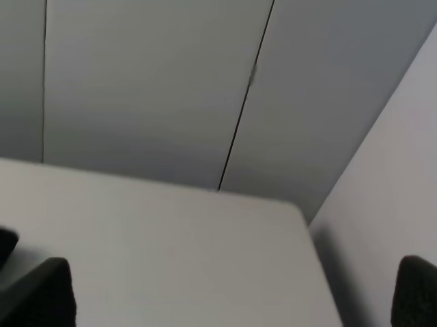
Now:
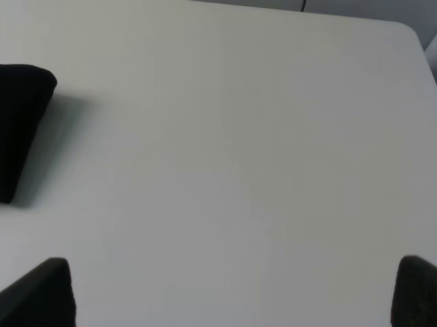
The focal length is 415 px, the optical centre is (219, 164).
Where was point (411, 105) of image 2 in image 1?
[298, 250]
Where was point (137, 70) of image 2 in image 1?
[88, 218]
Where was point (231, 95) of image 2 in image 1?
[162, 240]
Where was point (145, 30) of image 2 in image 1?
[97, 187]
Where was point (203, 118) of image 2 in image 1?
[138, 258]
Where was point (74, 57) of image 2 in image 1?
[37, 207]
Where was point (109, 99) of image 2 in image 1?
[63, 241]
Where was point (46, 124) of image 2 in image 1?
[9, 262]
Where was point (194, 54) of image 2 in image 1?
[135, 206]
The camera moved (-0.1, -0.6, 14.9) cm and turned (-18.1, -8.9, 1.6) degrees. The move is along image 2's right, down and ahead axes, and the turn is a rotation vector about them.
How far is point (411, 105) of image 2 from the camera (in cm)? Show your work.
Match in image 1: (298, 250)
Lens distortion: small
With the camera's turn undone = (298, 250) rotated by (18.1, 8.9, -1.6) degrees = (367, 115)
Disparity in x = 367 - 411 = -44 px
Pixels from centre = 367 - 219 = 148 px
Depth = (focal length * move right - pixels from centre * move ahead) / disparity = (415 * (-0.1) - 148 * 14.9) / (-44) = (-41.5 - 2205.2) / (-44) = -2246.7 / (-44) = 51.1 cm
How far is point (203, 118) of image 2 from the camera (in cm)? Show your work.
Match in image 1: (138, 258)
Lens distortion: small
With the camera's turn undone = (138, 258) rotated by (18.1, 8.9, -1.6) degrees = (206, 126)
Disparity in y = 126 - 118 = 8 px, too small to triangulate
Depth: about 46.5 cm
